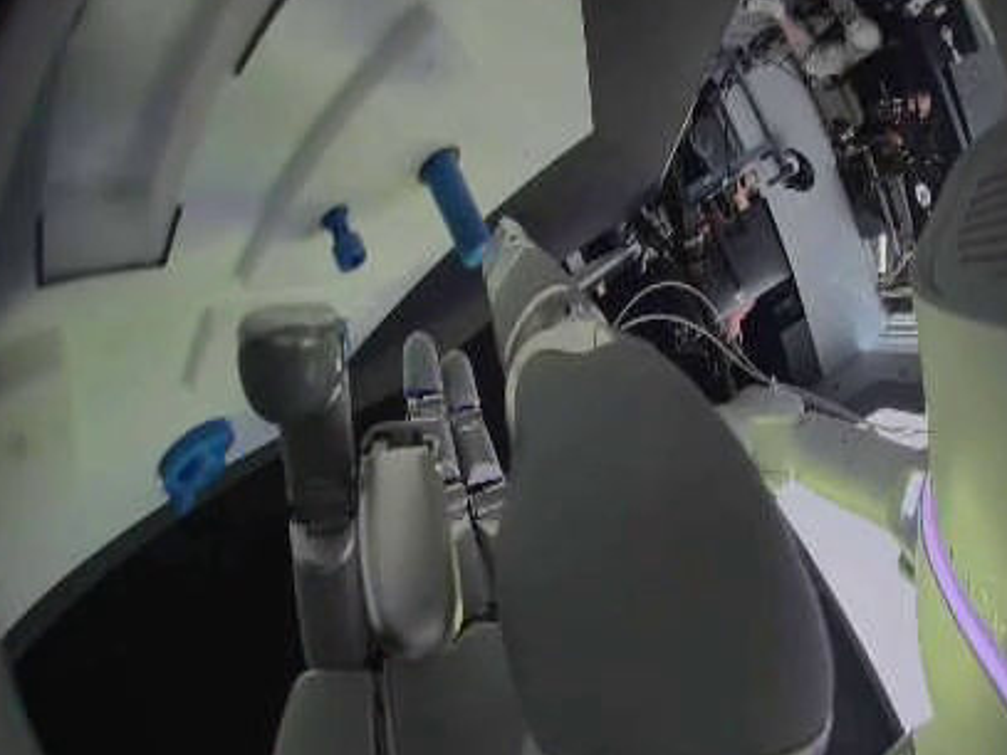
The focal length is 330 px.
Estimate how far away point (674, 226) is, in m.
0.551
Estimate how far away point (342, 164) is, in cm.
9.2
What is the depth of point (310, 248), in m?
0.115
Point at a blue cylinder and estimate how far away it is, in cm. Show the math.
Pixel: (439, 172)
Endpoints: (434, 155), (478, 265)
Apparent size = √((478 - 434)² + (265 - 155)²) = 118 px
Real size ≈ 4.8 cm
Distance = focal length × real size / apparent size = 330 × 4.8 / 118 = 13.4 cm
